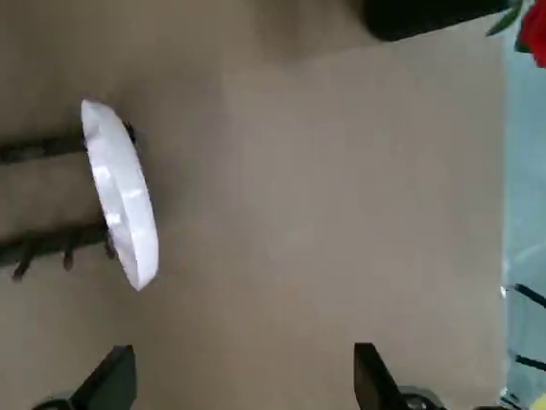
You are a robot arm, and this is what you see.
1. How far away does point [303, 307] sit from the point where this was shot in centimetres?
60.5 cm
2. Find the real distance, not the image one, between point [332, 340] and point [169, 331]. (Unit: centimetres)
29.0 cm
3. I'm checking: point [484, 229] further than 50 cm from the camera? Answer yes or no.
yes
